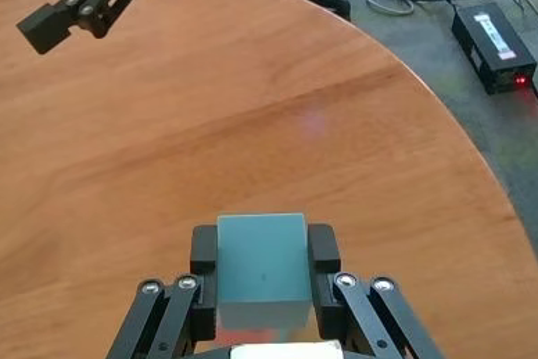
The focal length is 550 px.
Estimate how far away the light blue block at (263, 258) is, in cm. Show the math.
Real size ≈ 3.6 cm
Endpoints: (262, 216), (265, 328)
Apparent size = √((265 - 262)² + (328 - 216)²) = 112 px
Distance from the camera = focal length × real size / apparent size = 550 × 3.6 / 112 = 17.7 cm
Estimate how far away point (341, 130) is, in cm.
32.7
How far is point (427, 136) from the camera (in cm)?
31.6
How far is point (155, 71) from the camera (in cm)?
38.5
